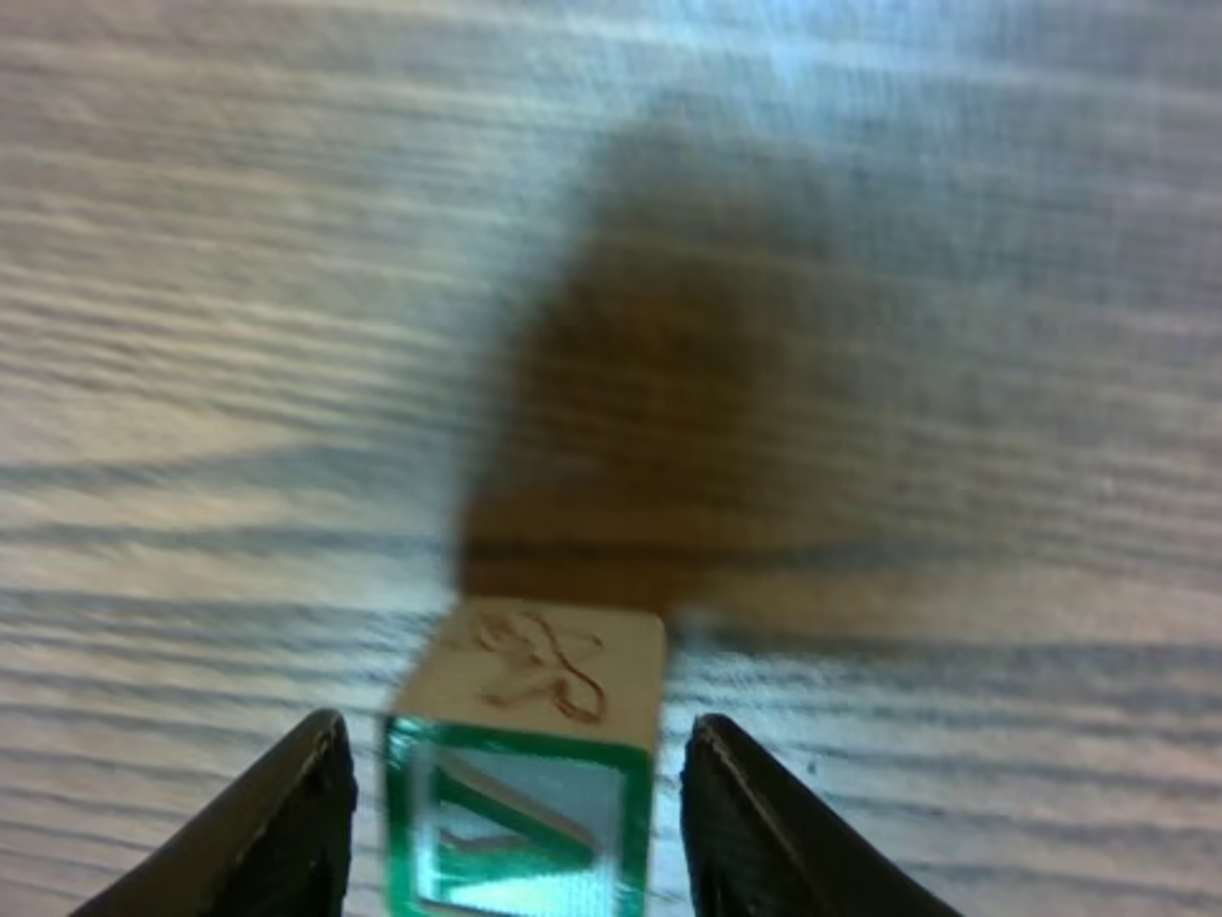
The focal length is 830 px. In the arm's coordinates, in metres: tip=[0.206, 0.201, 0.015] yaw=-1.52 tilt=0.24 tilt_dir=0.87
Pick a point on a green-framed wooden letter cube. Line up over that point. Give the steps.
Green-framed wooden letter cube: pixel (525, 711)
Going straight down, the gripper lands at: (512, 758)
Gap right in the image ≈ 0.001 m
Gap up in the image ≈ 0.007 m
Image right, in the arm's axes = (cos(yaw), sin(yaw)) = (cos(-1.52), sin(-1.52)) = (0.051, -0.999)
Image up, in the arm's axes = (-sin(yaw), cos(yaw)) = (0.999, 0.051)
Move = gap right · image right + gap up · image up = 0.001 · (0.051, -0.999) + 0.007 · (0.999, 0.051) = (0.007, -0.001) m
New position = tip + move = (0.206, 0.201) + (0.007, -0.001) = (0.213, 0.200) m
Distance to move = √(0.007² + (-0.001)²) = 0.007 m
Lined up before the move (within 0.02 m)? 0.007 < 0.02, so yes
